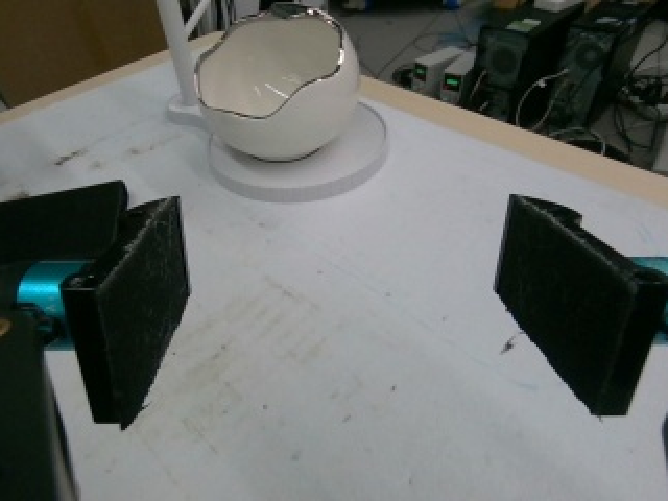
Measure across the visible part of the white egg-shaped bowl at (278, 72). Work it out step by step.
Actual size ≈ 12.5 cm
Opposite edges: (208, 120), (352, 48)
Size in pixels = √((352 - 208)² + (120 - 48)²) = 161 px
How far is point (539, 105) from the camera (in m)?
1.563
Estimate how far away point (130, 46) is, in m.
1.845
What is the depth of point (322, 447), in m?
0.228
